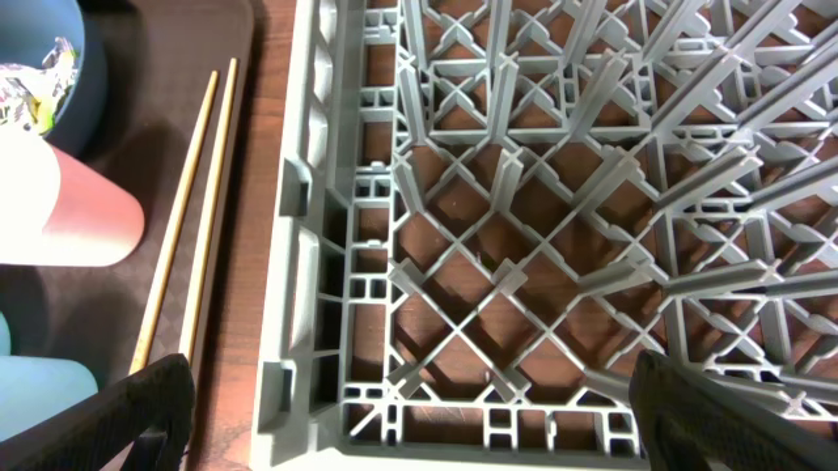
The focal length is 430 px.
Operator: Between the cup seen at (71, 216) and the image centre, which has the smaller pixel x-coordinate, the object or the centre?
Robot: The object.
Operator: Seen through the back of a slide of this image, which side holds the large dark blue bowl seen at (39, 24), left or right?
Robot: Right.
